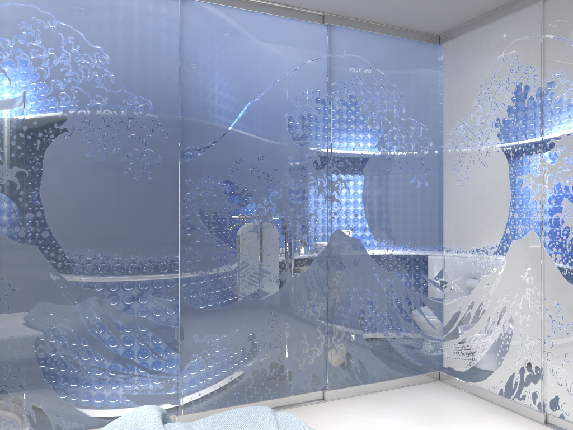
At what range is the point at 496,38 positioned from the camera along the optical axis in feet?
11.3

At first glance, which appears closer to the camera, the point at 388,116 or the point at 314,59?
the point at 314,59

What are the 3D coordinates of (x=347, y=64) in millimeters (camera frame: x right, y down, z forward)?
(444, -1089, 3596)

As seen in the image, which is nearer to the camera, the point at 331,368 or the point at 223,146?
the point at 223,146

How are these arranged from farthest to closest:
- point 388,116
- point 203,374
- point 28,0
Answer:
point 388,116, point 203,374, point 28,0

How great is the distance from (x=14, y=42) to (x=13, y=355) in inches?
67.8

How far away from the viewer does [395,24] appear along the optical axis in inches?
147

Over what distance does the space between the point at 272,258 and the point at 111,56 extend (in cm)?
161

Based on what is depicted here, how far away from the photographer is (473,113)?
3649mm

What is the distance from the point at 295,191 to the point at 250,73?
85 cm

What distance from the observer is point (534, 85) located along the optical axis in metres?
3.19

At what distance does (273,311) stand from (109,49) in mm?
1940

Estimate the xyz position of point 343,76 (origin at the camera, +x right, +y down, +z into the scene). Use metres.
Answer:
(0.41, -0.99, 3.58)

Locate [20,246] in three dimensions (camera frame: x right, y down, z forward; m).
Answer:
(-1.47, 0.17, 2.74)

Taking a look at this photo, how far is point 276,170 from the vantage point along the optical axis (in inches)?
133

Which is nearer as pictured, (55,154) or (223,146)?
(55,154)

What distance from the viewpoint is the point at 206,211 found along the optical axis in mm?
3168

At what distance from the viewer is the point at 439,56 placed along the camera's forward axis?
3.97 metres

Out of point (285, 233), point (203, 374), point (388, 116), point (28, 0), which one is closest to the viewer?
point (28, 0)

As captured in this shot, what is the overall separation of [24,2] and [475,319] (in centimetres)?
354

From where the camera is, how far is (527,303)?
10.6 ft

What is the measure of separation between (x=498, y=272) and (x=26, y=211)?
3023 millimetres

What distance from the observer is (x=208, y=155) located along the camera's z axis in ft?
10.4
